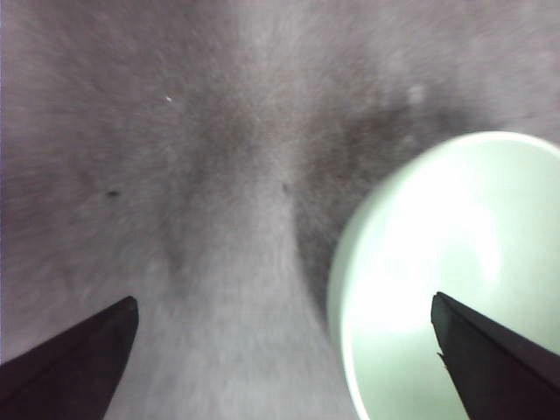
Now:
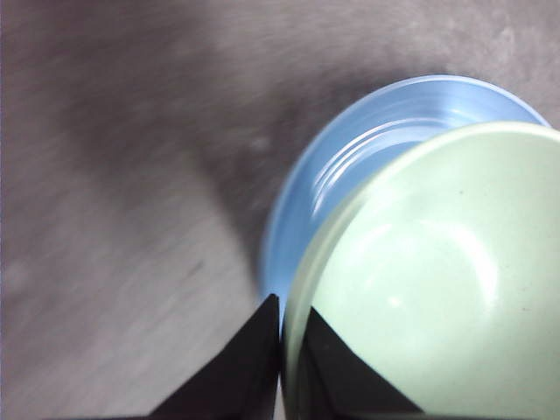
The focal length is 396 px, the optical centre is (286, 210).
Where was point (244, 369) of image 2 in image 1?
on the gripper
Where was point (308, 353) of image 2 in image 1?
on the gripper
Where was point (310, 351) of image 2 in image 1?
on the gripper
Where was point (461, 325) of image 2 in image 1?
out of view
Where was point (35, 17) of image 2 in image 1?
out of view
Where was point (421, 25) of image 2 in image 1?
out of view
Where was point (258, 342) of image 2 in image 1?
on the gripper
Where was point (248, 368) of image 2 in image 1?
on the gripper
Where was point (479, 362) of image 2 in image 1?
out of view
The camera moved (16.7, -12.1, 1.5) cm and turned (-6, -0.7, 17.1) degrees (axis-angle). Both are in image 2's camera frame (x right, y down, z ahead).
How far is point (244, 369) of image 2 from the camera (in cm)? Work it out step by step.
In image 1: it moves with the camera, so can't triangulate
Estimated depth ≈ 8.0 cm
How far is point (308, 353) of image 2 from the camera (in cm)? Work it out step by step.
In image 1: it moves with the camera, so can't triangulate
Estimated depth ≈ 8.8 cm
